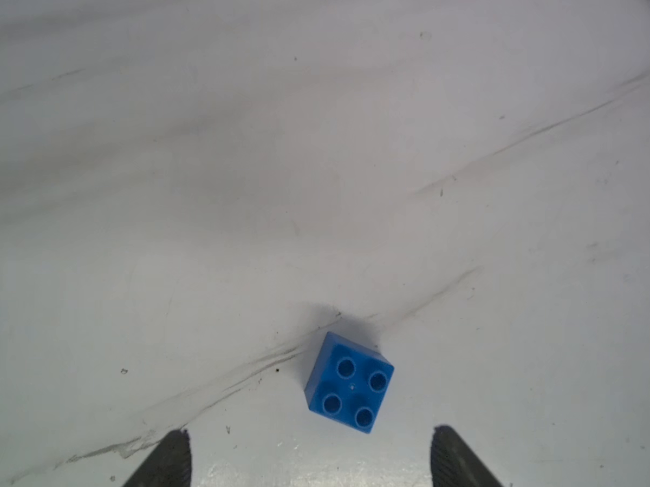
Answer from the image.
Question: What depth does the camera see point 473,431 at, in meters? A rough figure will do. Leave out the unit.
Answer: 0.20

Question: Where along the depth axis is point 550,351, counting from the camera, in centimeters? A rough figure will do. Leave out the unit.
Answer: 21

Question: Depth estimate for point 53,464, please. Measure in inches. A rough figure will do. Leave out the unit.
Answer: 6

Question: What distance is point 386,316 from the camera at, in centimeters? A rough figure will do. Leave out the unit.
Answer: 19

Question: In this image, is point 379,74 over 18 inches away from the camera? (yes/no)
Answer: No

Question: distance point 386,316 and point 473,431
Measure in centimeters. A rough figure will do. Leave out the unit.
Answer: 8

